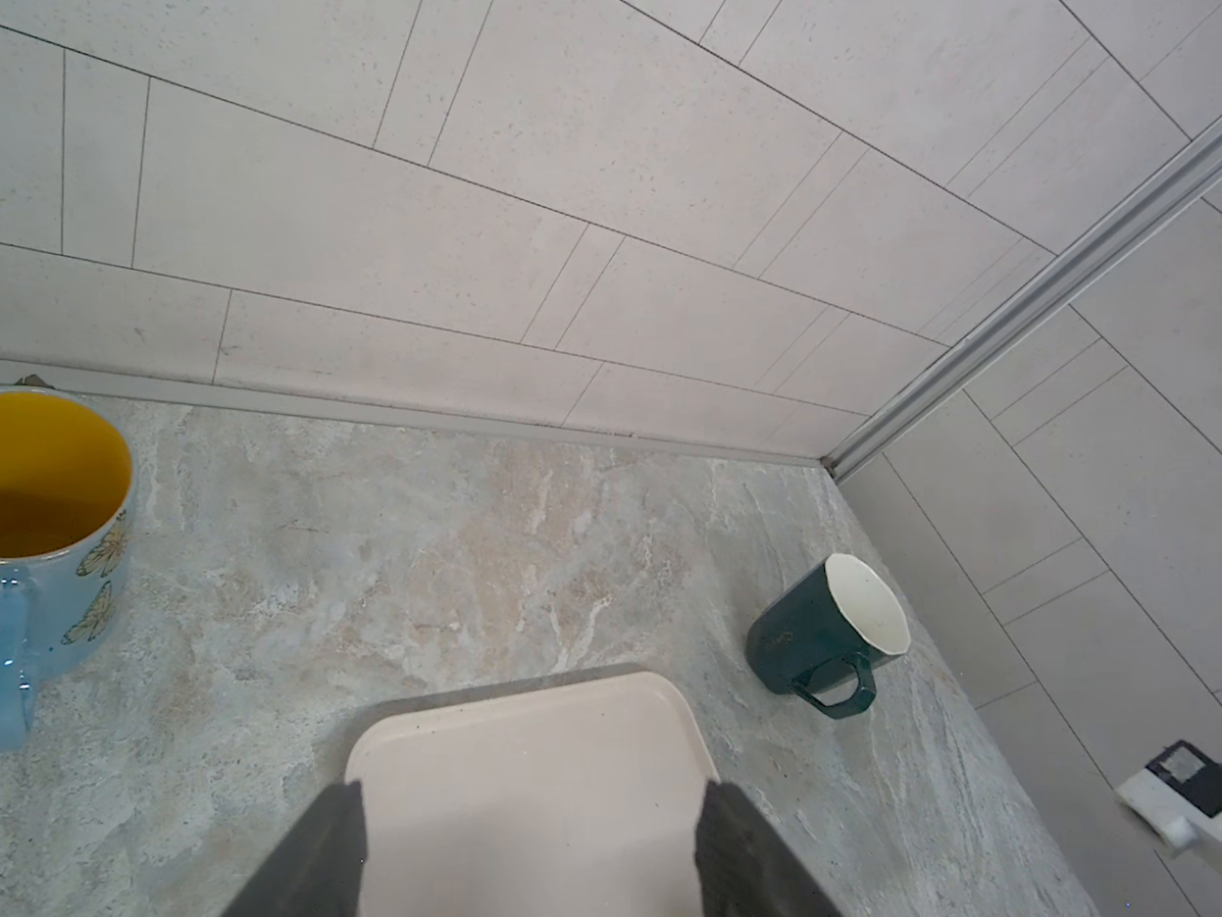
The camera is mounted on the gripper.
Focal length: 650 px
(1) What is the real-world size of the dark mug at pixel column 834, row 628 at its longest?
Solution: Judging from the image, the dark mug at pixel column 834, row 628 is about 0.121 metres long.
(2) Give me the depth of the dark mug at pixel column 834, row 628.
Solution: The dark mug at pixel column 834, row 628 is at a depth of 0.509 metres.
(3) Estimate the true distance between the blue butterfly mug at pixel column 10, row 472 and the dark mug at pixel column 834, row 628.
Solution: The distance separating the blue butterfly mug at pixel column 10, row 472 and the dark mug at pixel column 834, row 628 is roughly 0.536 metres.
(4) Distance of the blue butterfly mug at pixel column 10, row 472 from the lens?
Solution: From where the picture was taken, the blue butterfly mug at pixel column 10, row 472 is about 0.314 metres away.
